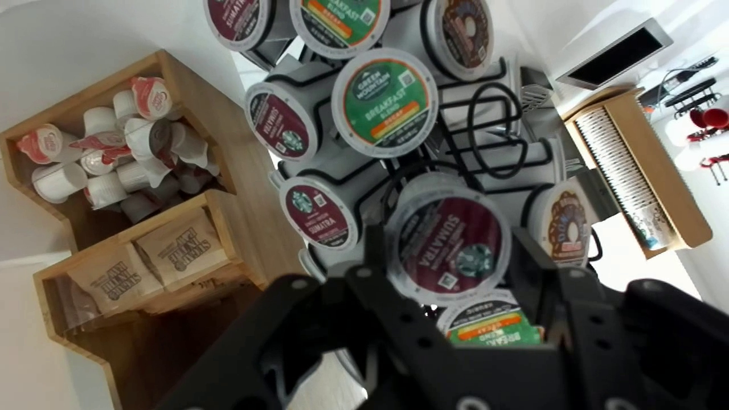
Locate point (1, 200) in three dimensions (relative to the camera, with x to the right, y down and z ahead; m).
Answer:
(-0.333, -0.005, 0.381)

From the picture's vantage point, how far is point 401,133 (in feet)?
0.660

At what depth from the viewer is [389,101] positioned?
0.198 metres

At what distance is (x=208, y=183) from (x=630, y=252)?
108.3 centimetres

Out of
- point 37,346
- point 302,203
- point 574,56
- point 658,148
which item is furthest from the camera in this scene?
point 658,148

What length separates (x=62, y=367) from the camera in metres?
0.379

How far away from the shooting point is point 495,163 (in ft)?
0.741

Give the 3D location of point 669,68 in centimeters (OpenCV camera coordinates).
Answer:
(78.6, -36.0, 108.9)

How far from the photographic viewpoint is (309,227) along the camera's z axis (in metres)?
0.229

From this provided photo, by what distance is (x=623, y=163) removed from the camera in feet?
3.427

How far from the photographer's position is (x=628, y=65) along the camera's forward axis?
92.2 cm

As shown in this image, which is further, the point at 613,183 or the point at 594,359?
the point at 613,183

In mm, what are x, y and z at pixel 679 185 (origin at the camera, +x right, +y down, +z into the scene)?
(757, -49, 1014)

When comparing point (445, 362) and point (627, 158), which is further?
point (627, 158)

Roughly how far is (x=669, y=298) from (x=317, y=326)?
0.312 feet

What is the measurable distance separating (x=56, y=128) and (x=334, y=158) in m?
0.292

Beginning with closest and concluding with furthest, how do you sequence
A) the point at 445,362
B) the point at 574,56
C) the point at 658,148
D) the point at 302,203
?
the point at 445,362
the point at 302,203
the point at 574,56
the point at 658,148

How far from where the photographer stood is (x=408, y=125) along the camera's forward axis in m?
0.200

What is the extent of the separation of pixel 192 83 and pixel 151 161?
0.264 ft

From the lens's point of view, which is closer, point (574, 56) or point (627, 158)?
point (574, 56)

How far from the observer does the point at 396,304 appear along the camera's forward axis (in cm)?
10.1

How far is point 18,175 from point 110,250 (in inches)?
4.67

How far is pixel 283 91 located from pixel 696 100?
1.733 m
